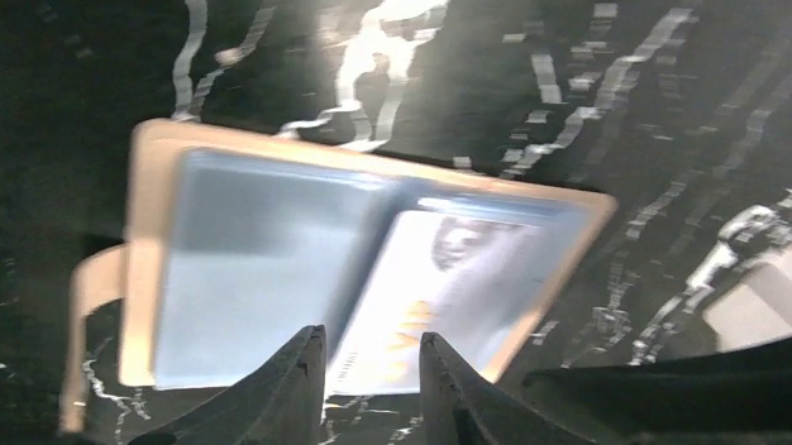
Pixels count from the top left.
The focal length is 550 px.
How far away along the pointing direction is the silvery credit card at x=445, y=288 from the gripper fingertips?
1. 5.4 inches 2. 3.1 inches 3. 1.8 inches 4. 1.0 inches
3
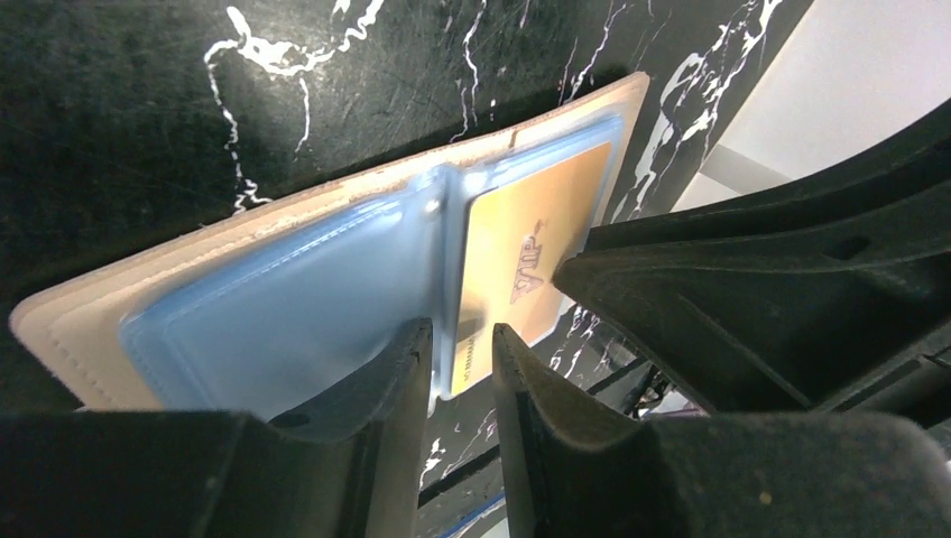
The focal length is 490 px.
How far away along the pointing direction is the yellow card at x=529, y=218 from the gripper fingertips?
0.7 inches
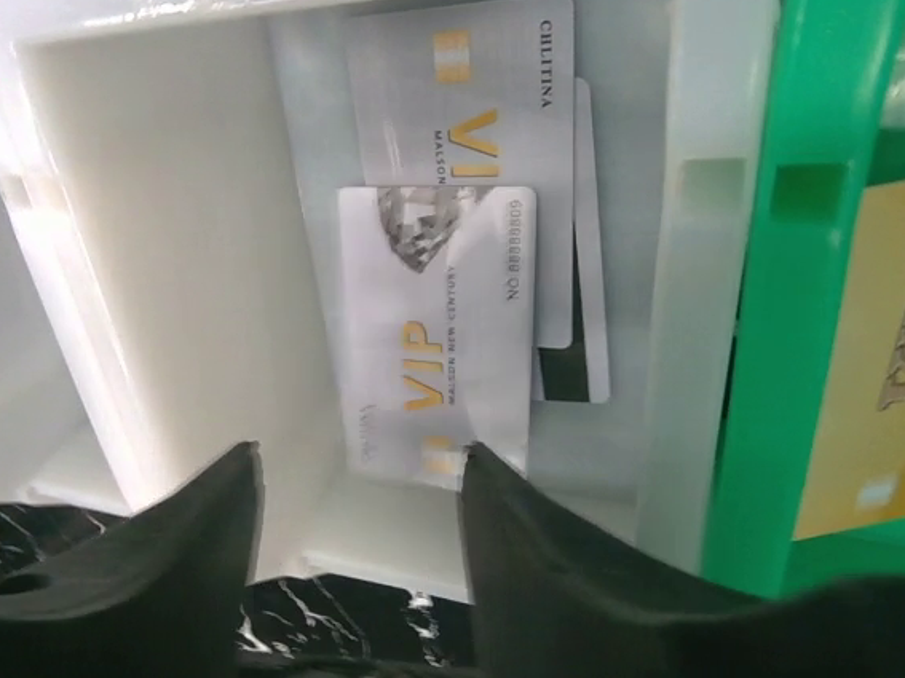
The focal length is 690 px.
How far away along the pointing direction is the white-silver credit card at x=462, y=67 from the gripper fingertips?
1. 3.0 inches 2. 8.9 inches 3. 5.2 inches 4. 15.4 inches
1
